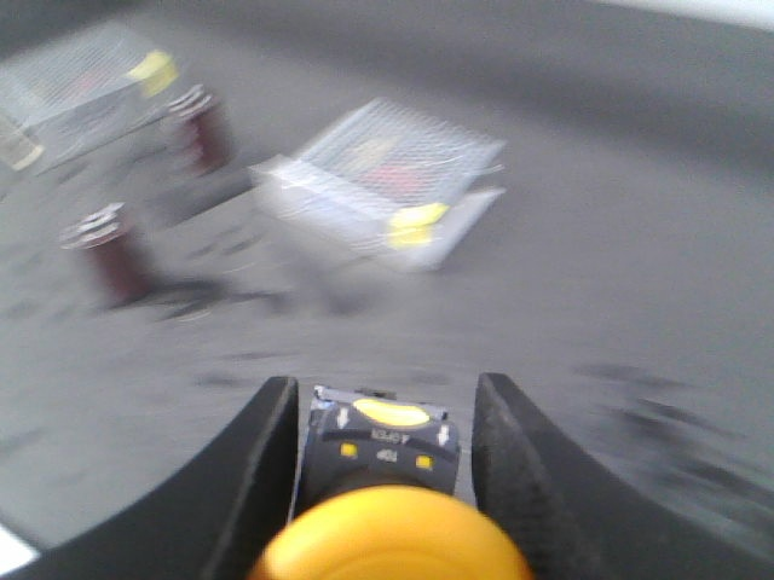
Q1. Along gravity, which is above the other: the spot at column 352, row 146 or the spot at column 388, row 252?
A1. the spot at column 352, row 146

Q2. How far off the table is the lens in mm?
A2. roughly 278 mm

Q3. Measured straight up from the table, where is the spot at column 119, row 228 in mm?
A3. roughly 52 mm

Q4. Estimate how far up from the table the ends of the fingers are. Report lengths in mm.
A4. roughly 173 mm

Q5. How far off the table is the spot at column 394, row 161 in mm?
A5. roughly 39 mm

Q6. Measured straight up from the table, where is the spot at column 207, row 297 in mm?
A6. roughly 0 mm

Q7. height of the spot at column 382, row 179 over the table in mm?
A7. roughly 39 mm

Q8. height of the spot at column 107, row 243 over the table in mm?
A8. roughly 52 mm

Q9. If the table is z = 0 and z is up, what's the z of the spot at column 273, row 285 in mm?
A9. roughly 0 mm

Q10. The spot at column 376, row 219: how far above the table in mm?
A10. roughly 39 mm

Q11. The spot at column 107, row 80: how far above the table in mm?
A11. roughly 39 mm

